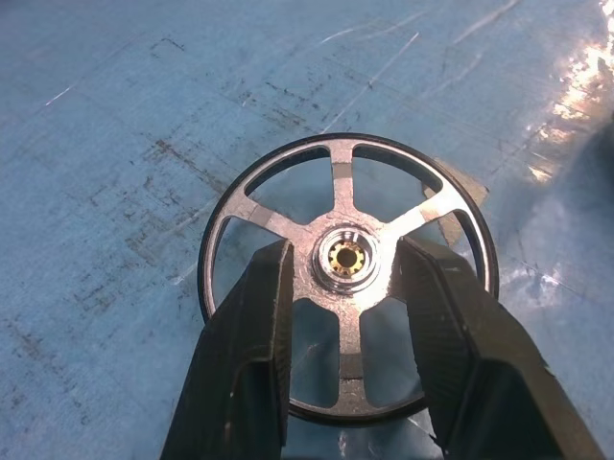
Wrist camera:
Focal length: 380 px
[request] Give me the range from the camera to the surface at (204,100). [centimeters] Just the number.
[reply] 17.3
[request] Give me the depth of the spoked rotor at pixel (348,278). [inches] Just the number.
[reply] 3.7
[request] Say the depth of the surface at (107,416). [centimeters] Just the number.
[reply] 11.6
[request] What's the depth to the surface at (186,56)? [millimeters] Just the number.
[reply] 188
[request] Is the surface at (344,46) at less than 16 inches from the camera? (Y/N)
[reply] Y
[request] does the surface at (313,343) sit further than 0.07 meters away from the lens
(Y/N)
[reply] Y
